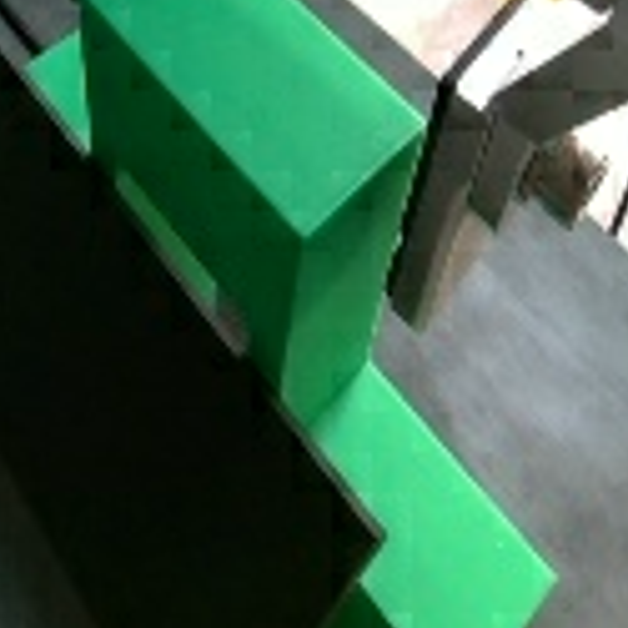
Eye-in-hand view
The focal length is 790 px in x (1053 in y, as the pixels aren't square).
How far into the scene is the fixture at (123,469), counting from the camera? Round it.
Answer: 0.15 m
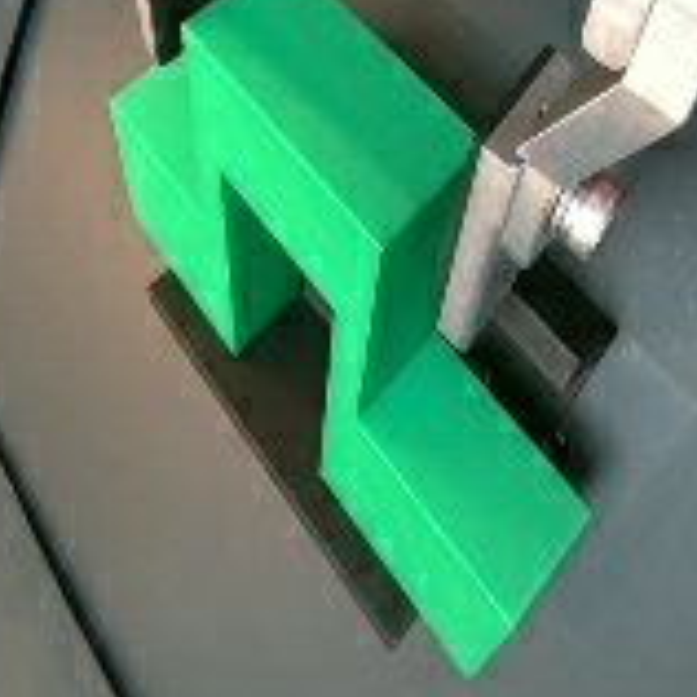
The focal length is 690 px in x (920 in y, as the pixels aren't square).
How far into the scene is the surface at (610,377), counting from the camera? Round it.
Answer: 0.20 m
